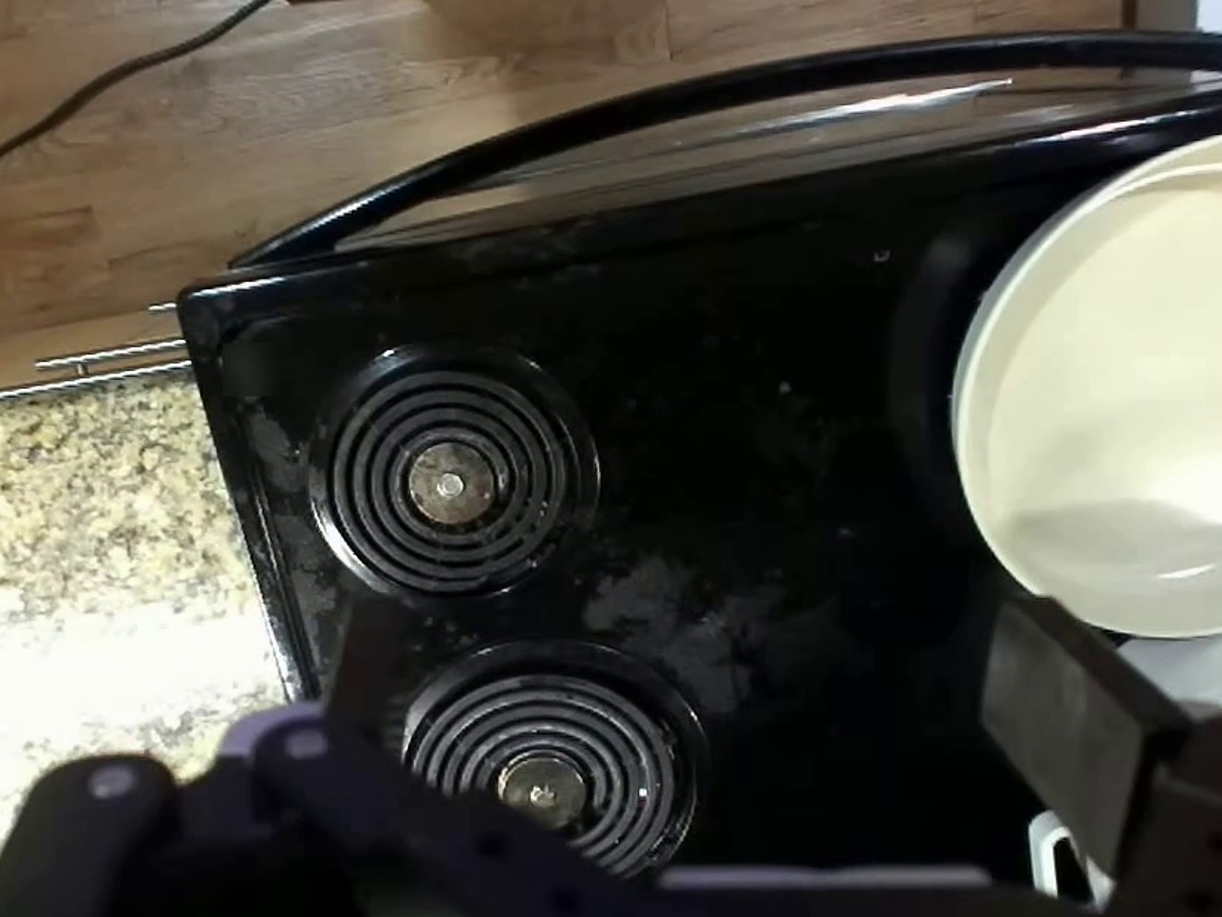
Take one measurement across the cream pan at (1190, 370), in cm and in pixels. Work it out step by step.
Physical size: about 27.5 cm
Edges: (1197, 143), (1197, 634)
Size in the image = 634 - 143 = 491 px
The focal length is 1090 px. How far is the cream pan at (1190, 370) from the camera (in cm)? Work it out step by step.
Depth = focal length * physical size / size in the image = 1090 * 27.5 / 491 = 61.0 cm
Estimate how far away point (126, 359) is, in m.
0.735
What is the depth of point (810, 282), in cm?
62.5
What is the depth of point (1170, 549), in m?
0.651
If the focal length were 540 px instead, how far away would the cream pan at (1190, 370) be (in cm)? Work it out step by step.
Depth = focal length * physical size / size in the image = 540 * 27.5 / 491 = 30.2 cm
